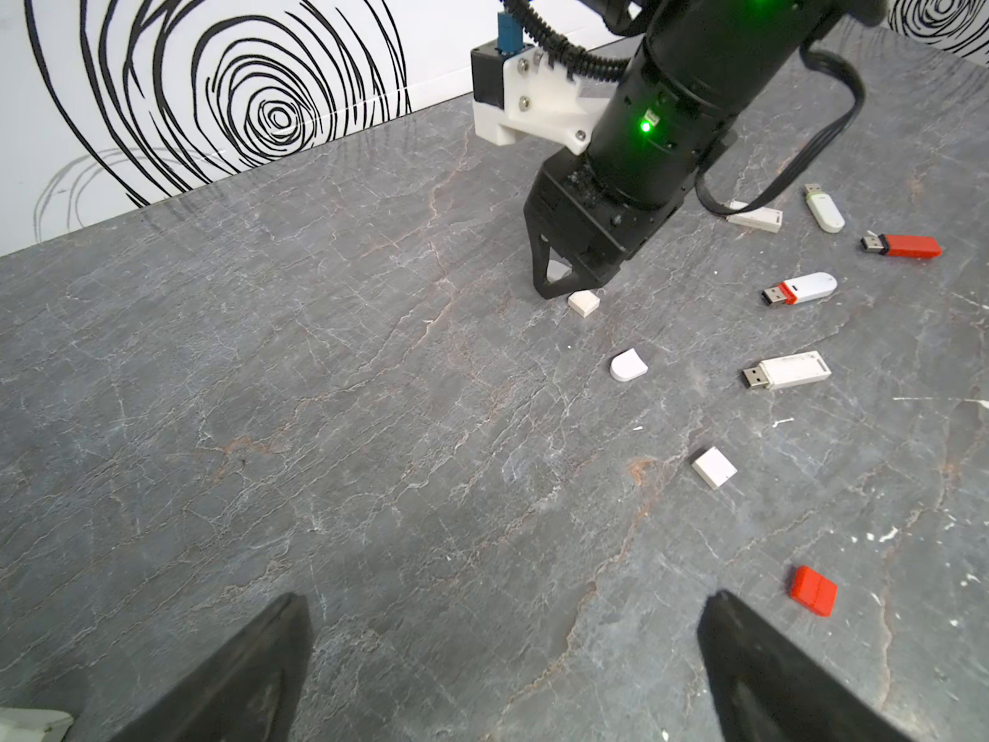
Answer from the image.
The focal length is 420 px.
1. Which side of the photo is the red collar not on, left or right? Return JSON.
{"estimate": "left"}
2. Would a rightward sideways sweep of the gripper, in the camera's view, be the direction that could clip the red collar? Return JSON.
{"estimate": "yes"}
